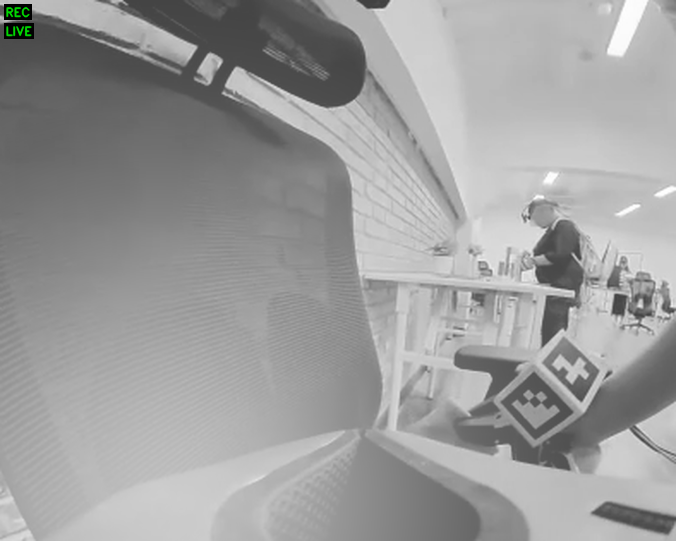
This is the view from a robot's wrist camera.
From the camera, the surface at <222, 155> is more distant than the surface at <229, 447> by 77 mm.
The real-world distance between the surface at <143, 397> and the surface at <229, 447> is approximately 95 mm.
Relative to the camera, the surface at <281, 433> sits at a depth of 255 mm.
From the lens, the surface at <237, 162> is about 303 mm away.
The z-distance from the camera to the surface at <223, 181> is 289 mm.
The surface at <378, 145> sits 926 mm from the camera.
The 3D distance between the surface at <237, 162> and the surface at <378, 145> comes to 756 mm.
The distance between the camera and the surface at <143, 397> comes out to 169 mm.
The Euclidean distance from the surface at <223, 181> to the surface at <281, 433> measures 296 mm.
